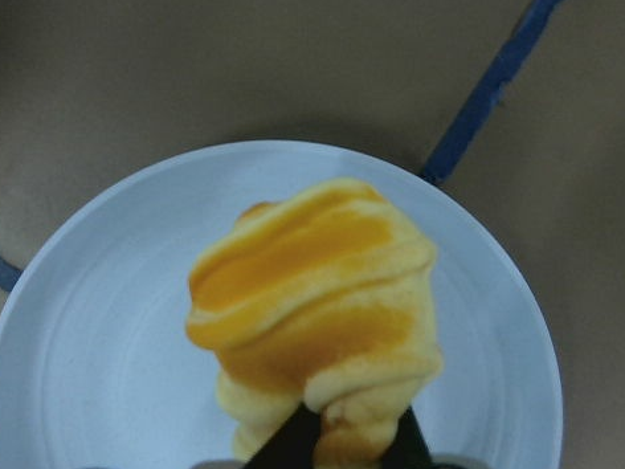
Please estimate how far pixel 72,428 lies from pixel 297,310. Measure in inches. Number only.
5.4
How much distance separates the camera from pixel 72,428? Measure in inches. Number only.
9.0
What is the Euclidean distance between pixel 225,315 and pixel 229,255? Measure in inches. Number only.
0.6
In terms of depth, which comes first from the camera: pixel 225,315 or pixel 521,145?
pixel 225,315
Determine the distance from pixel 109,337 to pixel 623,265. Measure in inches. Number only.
7.8
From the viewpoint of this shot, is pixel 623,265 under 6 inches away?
nope
